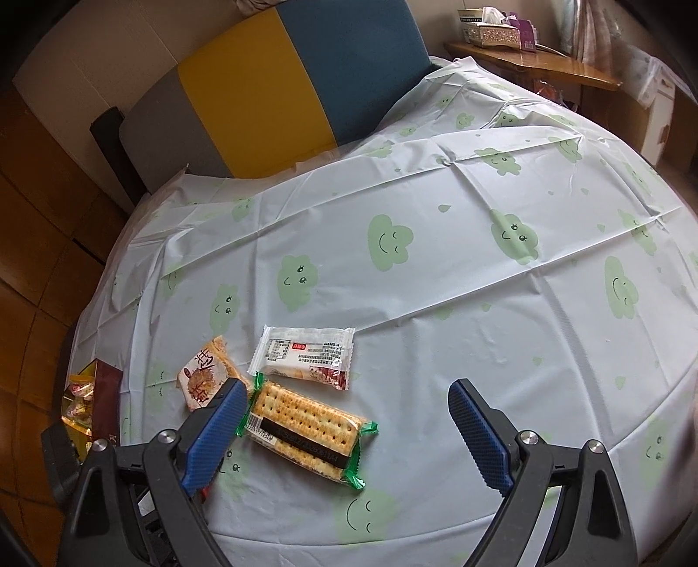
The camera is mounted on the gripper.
### Is the spot at pixel (213,516) out past 3.1 in from the camera?
yes

### Now find how far the spot at pixel (121,368) is from the white packet @ (306,353).
13.7 in

### How far off is the bread packet @ (205,375) from whoever took this picture?
8.4 in

### Along the viewing direction, how far away is the spot at pixel (260,503)?
6.6 in

### Say the depth of the spot at pixel (121,368).
12.1 in

### Give me the depth of the cracker pack @ (306,430).
6.8 in

